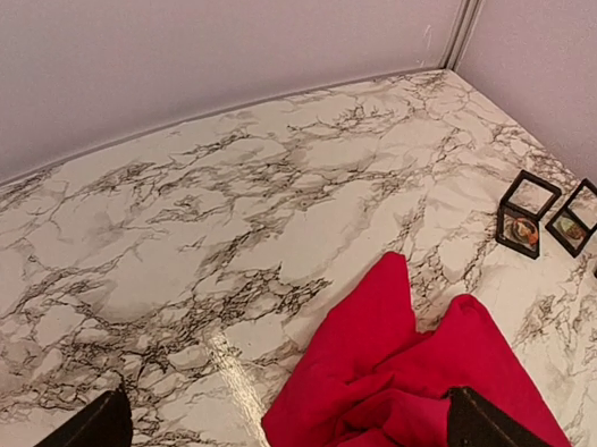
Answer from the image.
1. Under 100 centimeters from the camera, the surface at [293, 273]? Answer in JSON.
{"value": true}
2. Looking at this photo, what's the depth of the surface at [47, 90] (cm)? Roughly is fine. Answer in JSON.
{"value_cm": 41}
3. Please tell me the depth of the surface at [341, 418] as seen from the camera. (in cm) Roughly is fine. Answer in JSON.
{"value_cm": 29}
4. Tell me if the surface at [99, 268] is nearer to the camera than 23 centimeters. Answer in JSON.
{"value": false}
